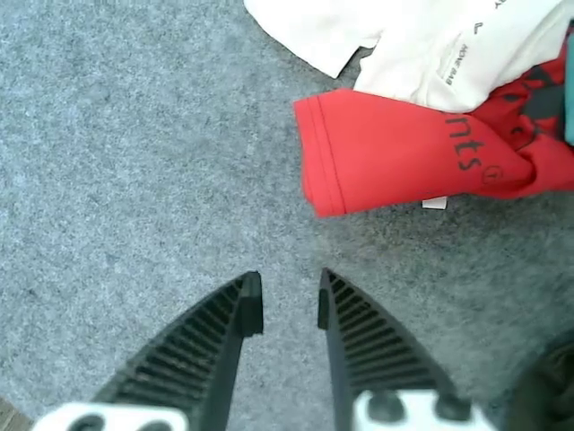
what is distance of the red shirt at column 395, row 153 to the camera 21 cm
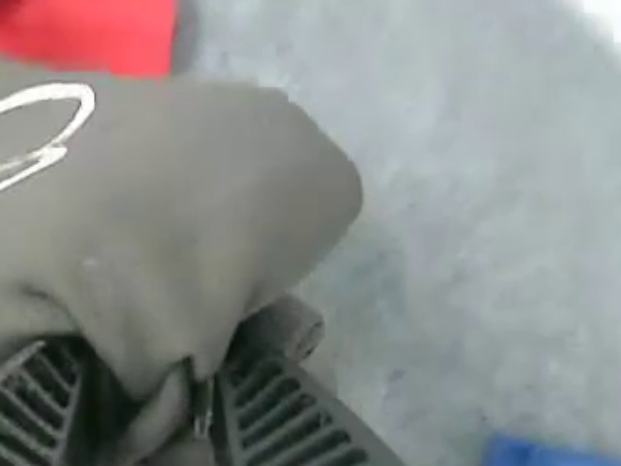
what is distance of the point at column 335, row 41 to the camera 40 cm
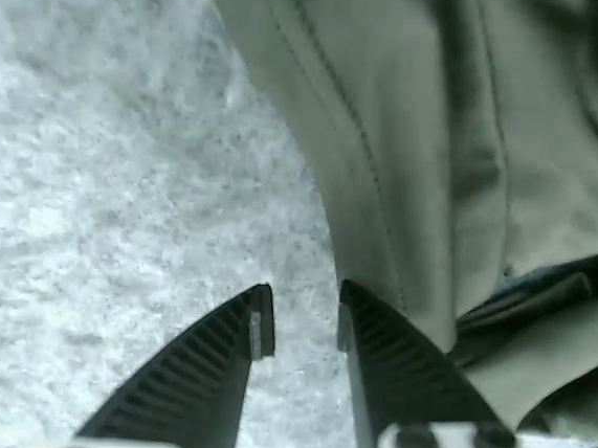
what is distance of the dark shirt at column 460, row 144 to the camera 12 cm
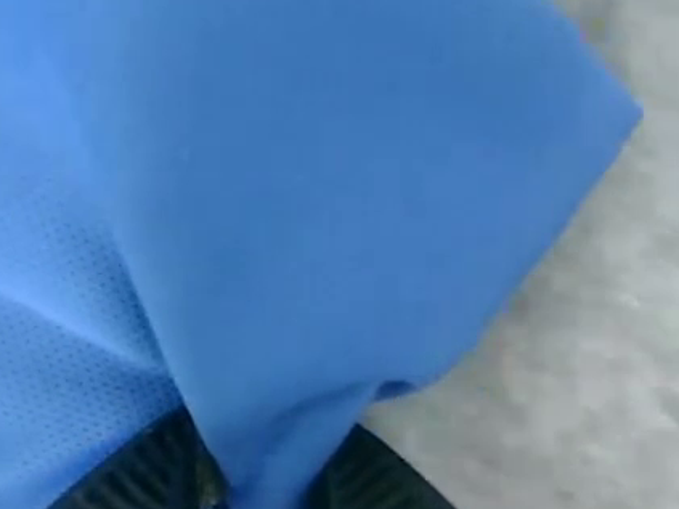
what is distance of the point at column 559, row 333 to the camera 12 cm
